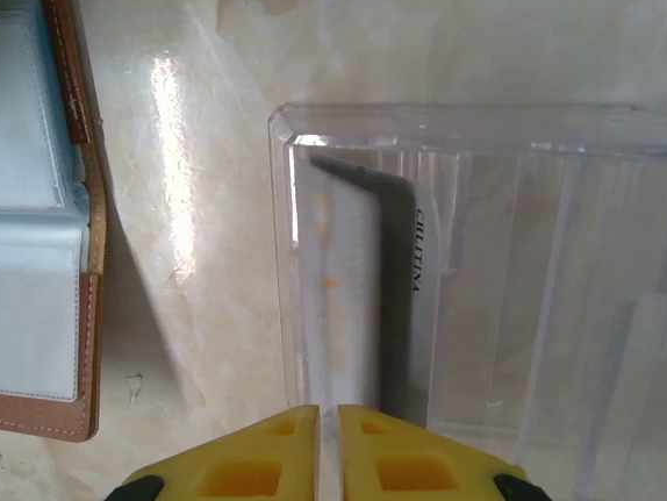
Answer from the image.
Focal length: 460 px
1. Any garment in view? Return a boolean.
false
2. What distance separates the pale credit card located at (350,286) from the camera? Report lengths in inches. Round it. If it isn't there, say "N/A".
I'd estimate 4 in.
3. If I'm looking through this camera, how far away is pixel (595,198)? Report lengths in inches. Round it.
5 in, roughly.
